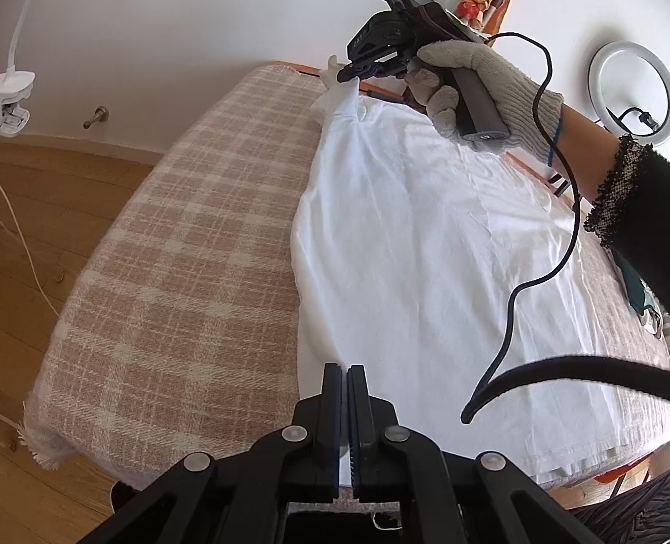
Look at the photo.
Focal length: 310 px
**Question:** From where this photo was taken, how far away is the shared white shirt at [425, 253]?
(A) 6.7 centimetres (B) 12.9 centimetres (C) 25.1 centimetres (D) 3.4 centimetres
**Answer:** (C) 25.1 centimetres

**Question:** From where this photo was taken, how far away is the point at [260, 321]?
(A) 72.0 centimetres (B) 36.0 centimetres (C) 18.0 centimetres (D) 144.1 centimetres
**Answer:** (C) 18.0 centimetres

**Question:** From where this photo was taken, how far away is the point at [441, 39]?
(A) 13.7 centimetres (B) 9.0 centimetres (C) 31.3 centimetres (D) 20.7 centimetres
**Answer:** (D) 20.7 centimetres

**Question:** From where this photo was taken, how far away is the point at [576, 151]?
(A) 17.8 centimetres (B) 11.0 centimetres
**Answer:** (A) 17.8 centimetres

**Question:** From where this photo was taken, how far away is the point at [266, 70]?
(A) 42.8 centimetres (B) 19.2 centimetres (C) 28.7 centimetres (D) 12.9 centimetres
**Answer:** (A) 42.8 centimetres

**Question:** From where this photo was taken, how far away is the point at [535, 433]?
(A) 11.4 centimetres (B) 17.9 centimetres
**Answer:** (B) 17.9 centimetres

